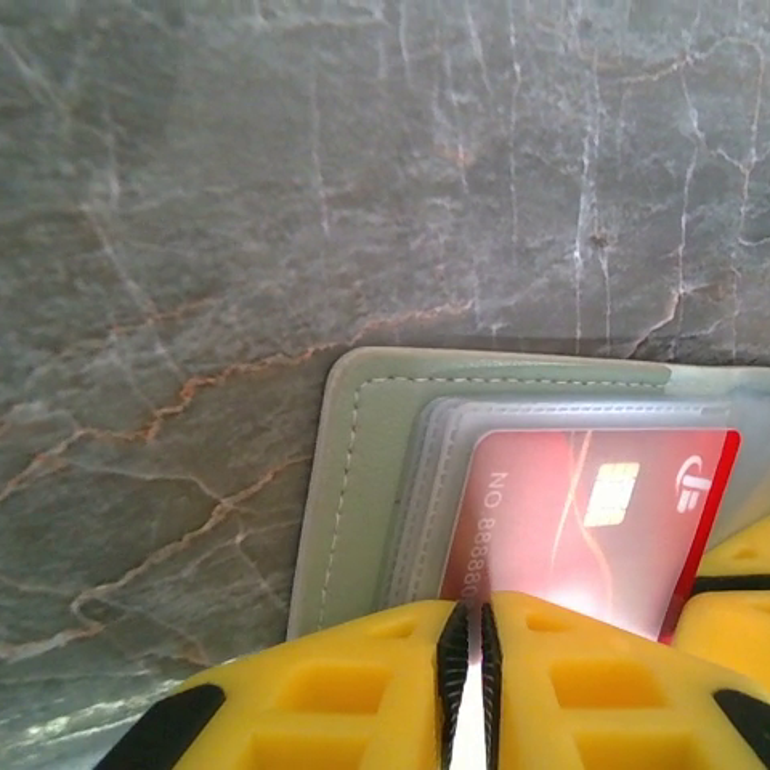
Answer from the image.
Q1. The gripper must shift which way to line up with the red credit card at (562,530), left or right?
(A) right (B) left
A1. (A) right

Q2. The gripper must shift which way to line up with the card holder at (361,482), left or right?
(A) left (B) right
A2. (A) left

